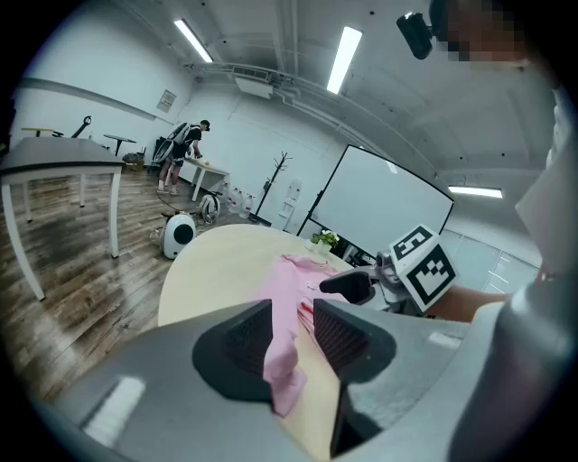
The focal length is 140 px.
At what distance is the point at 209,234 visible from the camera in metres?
0.407

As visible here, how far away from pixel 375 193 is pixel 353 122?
9.142ft

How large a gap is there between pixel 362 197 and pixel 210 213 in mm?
2056

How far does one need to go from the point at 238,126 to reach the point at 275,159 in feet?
4.380

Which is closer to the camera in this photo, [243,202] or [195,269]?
[195,269]

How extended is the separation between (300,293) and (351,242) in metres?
1.059

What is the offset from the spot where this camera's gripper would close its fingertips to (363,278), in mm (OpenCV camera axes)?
(110, 21, 91)

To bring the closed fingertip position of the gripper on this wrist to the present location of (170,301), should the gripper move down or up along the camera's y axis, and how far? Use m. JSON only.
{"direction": "down", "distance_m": 0.057}

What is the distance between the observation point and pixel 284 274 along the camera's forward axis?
38.3 centimetres

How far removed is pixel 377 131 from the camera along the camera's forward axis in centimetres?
252.1

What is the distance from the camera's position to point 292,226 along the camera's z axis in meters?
3.241

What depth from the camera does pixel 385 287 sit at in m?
0.144

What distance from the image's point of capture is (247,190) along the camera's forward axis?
10.209 ft

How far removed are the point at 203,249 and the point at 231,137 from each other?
3.696 meters

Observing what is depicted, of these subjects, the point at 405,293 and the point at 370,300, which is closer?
the point at 405,293

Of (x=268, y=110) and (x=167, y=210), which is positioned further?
(x=268, y=110)

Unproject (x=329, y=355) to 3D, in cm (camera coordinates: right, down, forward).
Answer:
(3.0, 9.6, 8.4)

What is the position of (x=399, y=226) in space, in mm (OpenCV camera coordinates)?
(980, -54, 1041)

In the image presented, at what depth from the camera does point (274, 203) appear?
3.148m

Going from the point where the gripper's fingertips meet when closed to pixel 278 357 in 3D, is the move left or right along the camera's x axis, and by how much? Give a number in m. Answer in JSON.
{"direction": "left", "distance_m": 0.027}

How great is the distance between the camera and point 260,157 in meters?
2.936

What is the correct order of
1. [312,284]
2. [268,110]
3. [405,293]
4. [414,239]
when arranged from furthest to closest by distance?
[268,110]
[312,284]
[414,239]
[405,293]

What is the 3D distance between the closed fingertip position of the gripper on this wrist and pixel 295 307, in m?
0.209

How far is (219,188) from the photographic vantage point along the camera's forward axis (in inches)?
122.58

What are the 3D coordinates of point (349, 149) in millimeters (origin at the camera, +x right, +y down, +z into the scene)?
(595, -844, 1188)

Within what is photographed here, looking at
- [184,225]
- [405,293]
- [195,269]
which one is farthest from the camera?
[184,225]

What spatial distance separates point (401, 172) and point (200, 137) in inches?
122.65
